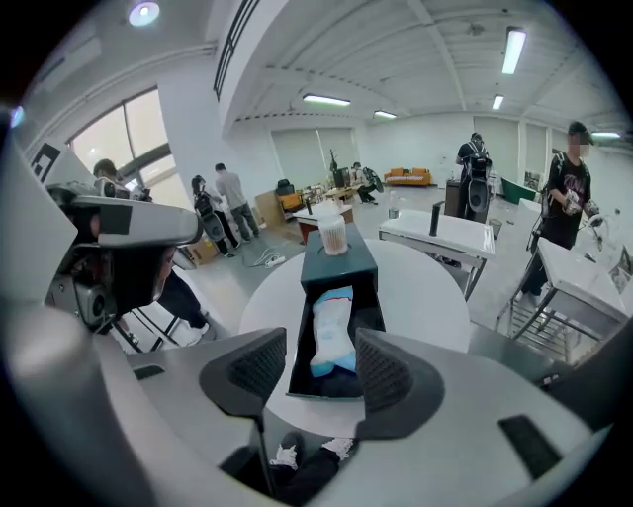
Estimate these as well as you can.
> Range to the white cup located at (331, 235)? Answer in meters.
0.31
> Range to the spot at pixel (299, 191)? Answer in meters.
4.64
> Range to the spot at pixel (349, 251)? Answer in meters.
0.34
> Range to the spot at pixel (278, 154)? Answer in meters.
3.95
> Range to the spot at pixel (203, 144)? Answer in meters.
2.60
